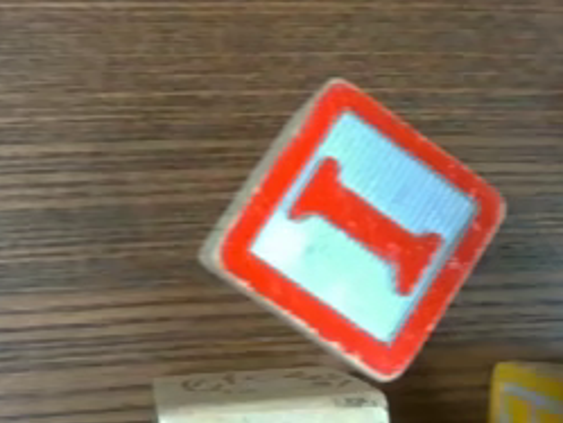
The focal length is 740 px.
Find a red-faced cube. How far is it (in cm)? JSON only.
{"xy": [353, 231], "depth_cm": 9.6}
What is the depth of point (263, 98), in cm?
12.7
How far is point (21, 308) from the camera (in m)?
0.12
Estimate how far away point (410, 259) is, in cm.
9.7
